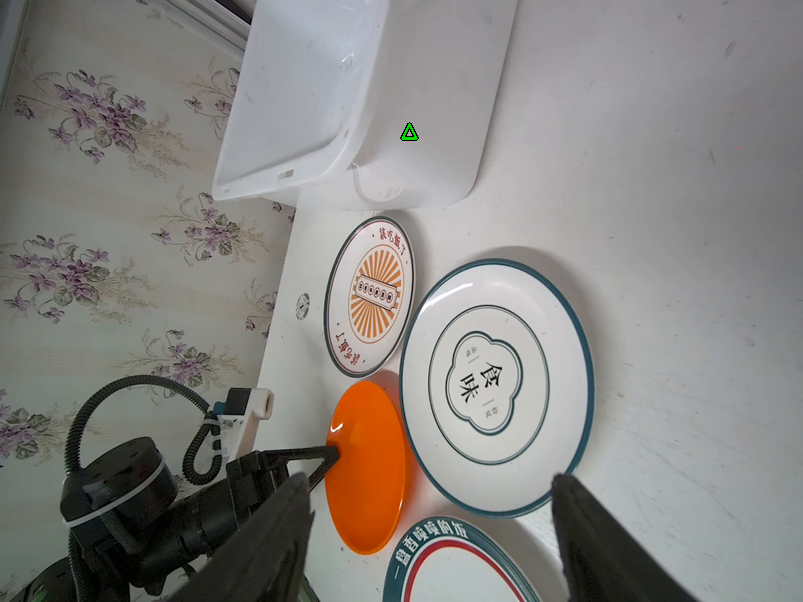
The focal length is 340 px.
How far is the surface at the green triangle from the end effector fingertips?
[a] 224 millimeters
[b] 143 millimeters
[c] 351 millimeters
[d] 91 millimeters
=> a
